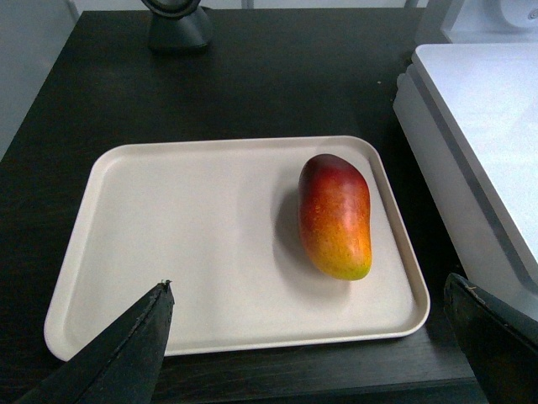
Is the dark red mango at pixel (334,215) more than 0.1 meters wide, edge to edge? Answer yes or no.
No.

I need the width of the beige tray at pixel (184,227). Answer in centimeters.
30.1 centimeters.

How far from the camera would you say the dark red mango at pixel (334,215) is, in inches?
10.3 inches.

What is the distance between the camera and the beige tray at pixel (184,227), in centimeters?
31.9 centimeters.

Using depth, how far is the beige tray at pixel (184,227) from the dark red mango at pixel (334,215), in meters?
0.145 meters.

